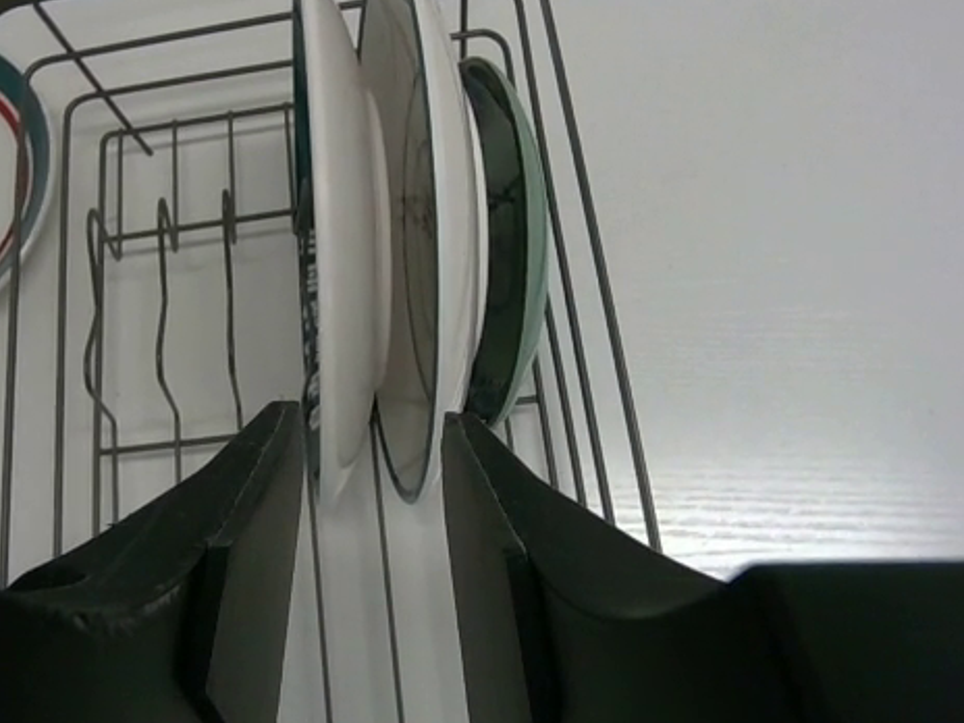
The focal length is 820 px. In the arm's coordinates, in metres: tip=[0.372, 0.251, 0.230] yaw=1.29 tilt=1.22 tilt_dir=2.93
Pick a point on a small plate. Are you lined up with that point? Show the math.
Small plate: at (516, 185)
Going straight down, the gripper lands at: (462, 544)
Error right in the image ≈ 0.032 m
Error up in the image ≈ 0.103 m
Image right, in the arm's axes = (cos(yaw), sin(yaw)) = (cos(1.29), sin(1.29)) = (0.277, 0.961)
Image up, in the arm's axes = (-sin(yaw), cos(yaw)) = (-0.961, 0.277)
Move = error right × image right + error up × image up = 0.032 × (0.277, 0.961) + 0.103 × (-0.961, 0.277) = (-0.090, 0.059) m
Target = tip + move = (0.372, 0.251) + (-0.090, 0.059) = (0.282, 0.310) m
Length of the move = √((-0.090)² + 0.059²) = 0.108 m
Lined up (within 0.02 m)? 0.108 ≥ 0.02, so no
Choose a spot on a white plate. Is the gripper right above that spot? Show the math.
White plate: at (410, 65)
Going straight down, the gripper lands at: (462, 544)
Error right in the image ≈ 0.003 m
Error up in the image ≈ 0.125 m
Image right, in the arm's axes = (cos(yaw), sin(yaw)) = (cos(1.29), sin(1.29)) = (0.277, 0.961)
Image up, in the arm's axes = (-sin(yaw), cos(yaw)) = (-0.961, 0.277)
Move = error right × image right + error up × image up = 0.003 × (0.277, 0.961) + 0.125 × (-0.961, 0.277) = (-0.119, 0.038) m
Target = tip + move = (0.372, 0.251) + (-0.119, 0.038) = (0.253, 0.289) m
Length of the move = √((-0.119)² + 0.038²) = 0.125 m
Lined up (within 0.02 m)? 0.125 ≥ 0.02, so no
